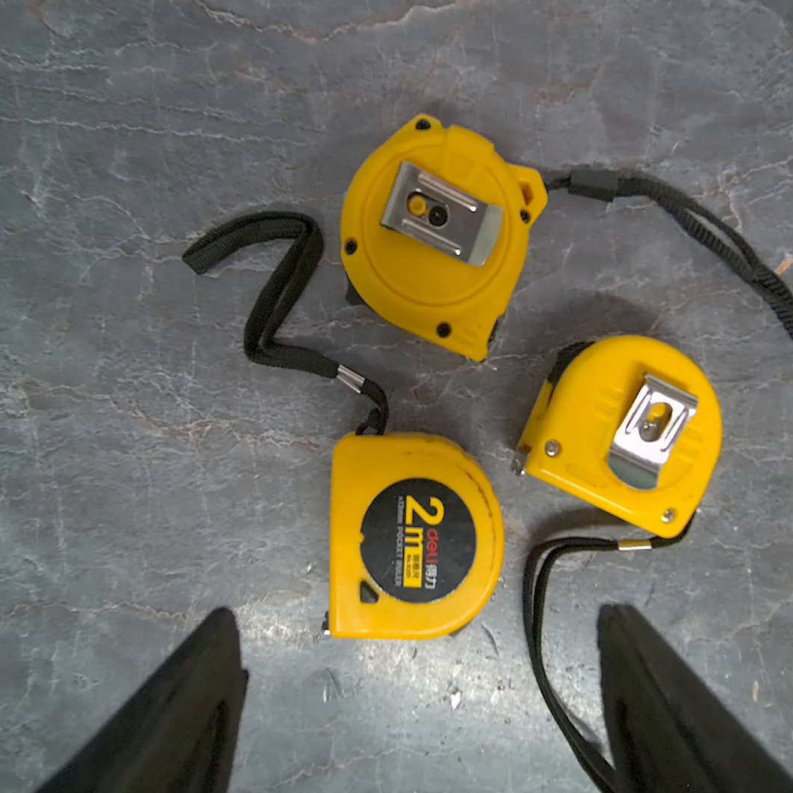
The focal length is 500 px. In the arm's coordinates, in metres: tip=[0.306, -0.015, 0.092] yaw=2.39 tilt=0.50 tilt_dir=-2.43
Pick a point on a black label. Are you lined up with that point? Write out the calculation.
Black label: at (419, 533)
Where the gripper would land: (403, 539)
Gap right in the picture ≈ 0.004 m
Gap up in the picture ≈ 0.001 m
Picture right, in the arm's axes = (cos(yaw), sin(yaw)) = (cos(2.39), sin(2.39)) = (-0.731, 0.683)
Picture up, in the arm's axes = (-sin(yaw), cos(yaw)) = (-0.683, -0.731)
Move = gap right × picture right + gap up × picture up = 0.004 × (-0.731, 0.683) + 0.001 × (-0.683, -0.731) = (-0.004, 0.002) m
Goal = tip + move = (0.306, -0.015) + (-0.004, 0.002) = (0.302, -0.013) m
Length of the move = √((-0.004)² + 0.002²) = 0.004 m
Lined up (within 0.02 m)? 0.004 < 0.02, so yes
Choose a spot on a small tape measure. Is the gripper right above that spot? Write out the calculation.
Small tape measure: at (444, 208)
Where the gripper would land: (403, 539)
Gap right in the picture ≈ 0.013 m
Gap up in the picture ≈ 0.093 m
Picture right, in the arm's axes = (cos(yaw), sin(yaw)) = (cos(2.39), sin(2.39)) = (-0.731, 0.683)
Picture up, in the arm's axes = (-sin(yaw), cos(yaw)) = (-0.683, -0.731)
Move = gap right × picture right + gap up × picture up = 0.013 × (-0.731, 0.683) + 0.093 × (-0.683, -0.731) = (-0.073, -0.059) m
Goal = tip + move = (0.306, -0.015) + (-0.073, -0.059) = (0.233, -0.074) m
Length of the move = √((-0.073)² + (-0.059)²) = 0.094 m
Lined up (within 0.02 m)? 0.094 ≥ 0.02, so no
